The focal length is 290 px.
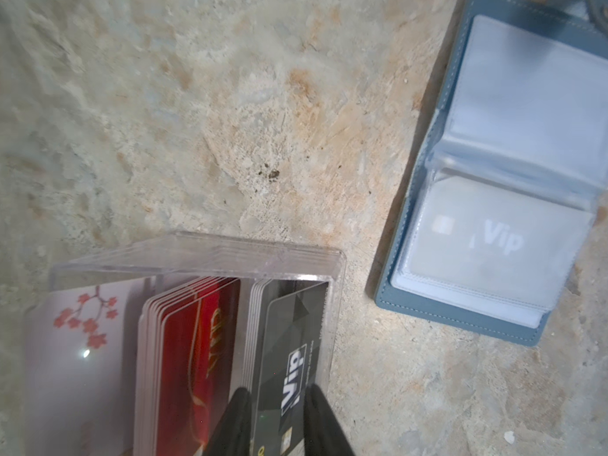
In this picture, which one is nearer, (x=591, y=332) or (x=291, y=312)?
(x=291, y=312)

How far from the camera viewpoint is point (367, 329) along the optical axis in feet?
0.579

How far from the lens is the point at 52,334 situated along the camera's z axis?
8.5 cm

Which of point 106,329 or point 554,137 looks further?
point 554,137

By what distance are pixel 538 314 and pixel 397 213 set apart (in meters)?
0.098

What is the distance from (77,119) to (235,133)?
0.079 metres

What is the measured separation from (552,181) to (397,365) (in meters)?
0.125

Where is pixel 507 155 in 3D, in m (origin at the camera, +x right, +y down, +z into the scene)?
(0.103, -0.034, 0.162)

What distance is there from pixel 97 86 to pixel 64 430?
0.140m

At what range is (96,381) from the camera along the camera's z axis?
9.6 cm

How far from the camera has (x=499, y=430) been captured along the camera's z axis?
7.86 inches

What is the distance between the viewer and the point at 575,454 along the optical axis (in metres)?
0.210

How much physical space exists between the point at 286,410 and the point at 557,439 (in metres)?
0.192

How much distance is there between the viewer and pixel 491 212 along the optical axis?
0.541 ft

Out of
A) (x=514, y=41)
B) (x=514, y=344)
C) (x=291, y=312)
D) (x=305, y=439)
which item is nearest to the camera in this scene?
(x=305, y=439)

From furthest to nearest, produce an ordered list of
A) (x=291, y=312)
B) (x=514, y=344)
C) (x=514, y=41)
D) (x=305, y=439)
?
(x=514, y=344), (x=514, y=41), (x=291, y=312), (x=305, y=439)

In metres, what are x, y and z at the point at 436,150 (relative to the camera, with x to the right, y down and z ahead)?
(0.066, -0.037, 0.157)

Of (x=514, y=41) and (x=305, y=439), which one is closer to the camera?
(x=305, y=439)

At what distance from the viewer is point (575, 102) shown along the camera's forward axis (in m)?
0.165

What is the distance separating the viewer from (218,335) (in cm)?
12.7

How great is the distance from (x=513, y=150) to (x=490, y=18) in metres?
0.061

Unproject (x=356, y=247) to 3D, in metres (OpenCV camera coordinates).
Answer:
(0.028, 0.011, 0.168)

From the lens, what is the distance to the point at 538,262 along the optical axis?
6.81 inches
